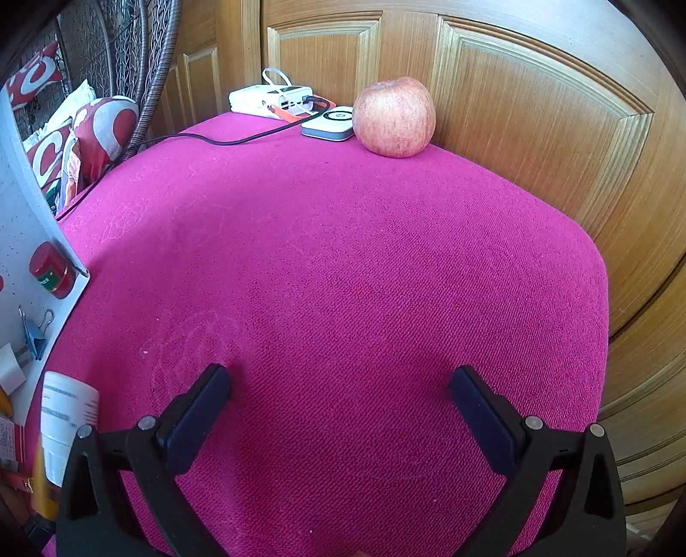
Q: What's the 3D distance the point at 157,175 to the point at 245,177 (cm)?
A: about 13.1 cm
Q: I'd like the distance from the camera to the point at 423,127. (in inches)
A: about 7.8 in
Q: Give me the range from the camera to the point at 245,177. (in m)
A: about 0.214 m
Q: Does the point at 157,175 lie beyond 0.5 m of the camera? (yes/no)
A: no
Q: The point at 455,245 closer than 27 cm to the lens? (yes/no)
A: yes
